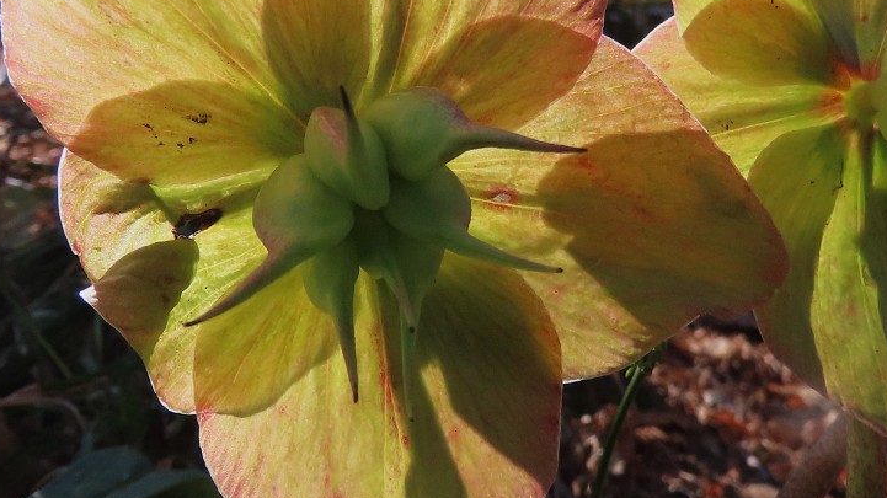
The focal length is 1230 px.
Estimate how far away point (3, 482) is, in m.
0.22
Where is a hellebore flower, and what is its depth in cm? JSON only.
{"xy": [361, 146], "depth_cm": 10.5}
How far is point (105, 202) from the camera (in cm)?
11.1
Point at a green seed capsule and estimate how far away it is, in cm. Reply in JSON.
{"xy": [436, 133], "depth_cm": 10.5}
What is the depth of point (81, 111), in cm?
10.7
